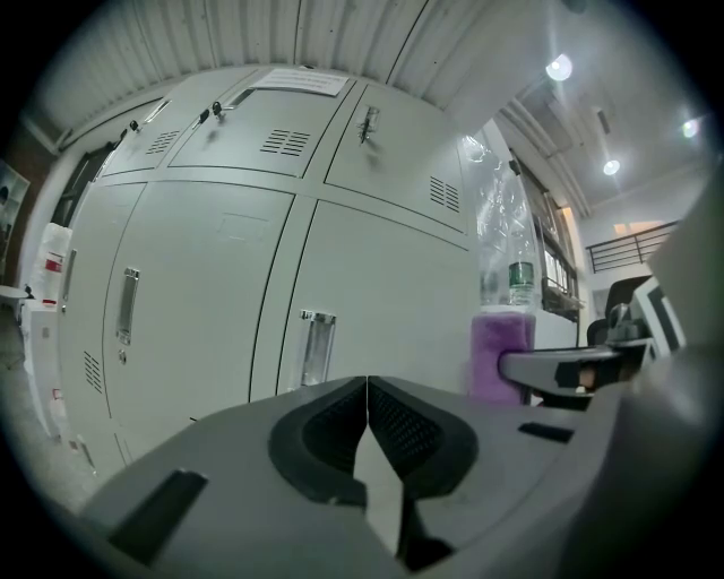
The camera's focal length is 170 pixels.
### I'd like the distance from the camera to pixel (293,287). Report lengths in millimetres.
190

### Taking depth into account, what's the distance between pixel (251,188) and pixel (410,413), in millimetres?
288

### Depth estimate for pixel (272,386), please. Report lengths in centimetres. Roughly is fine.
17

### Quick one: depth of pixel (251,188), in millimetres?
188

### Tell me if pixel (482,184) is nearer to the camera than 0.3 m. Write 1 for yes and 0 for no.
0

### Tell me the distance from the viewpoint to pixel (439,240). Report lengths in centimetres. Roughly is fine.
26

